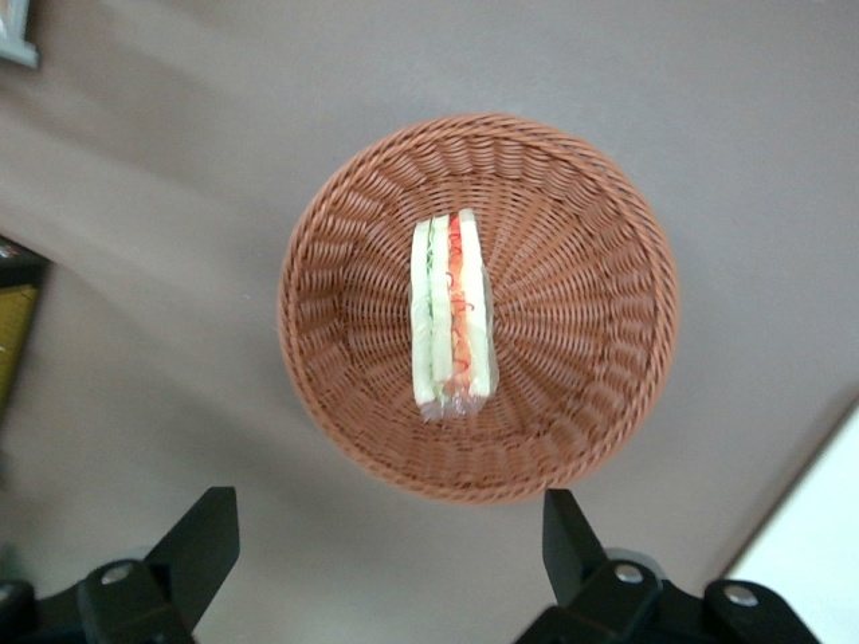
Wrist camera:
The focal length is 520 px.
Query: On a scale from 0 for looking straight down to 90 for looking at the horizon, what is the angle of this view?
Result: About 13 degrees
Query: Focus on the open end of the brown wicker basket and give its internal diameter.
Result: About 0.273 m
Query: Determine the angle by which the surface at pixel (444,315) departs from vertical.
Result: About 48 degrees
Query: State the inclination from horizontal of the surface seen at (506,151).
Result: About 61 degrees
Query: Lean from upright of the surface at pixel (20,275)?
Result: About 3 degrees
